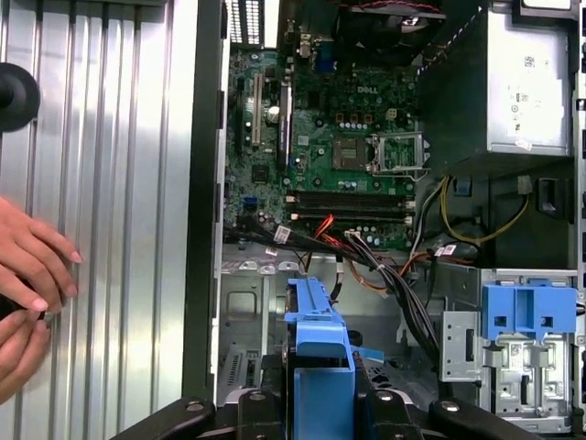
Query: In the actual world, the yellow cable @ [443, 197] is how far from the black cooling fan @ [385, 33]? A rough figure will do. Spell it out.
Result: Twenty centimetres
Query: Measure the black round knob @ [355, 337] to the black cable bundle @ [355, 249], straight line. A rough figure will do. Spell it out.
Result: Eleven centimetres
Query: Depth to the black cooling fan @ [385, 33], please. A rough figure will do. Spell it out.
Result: Thirty-six centimetres
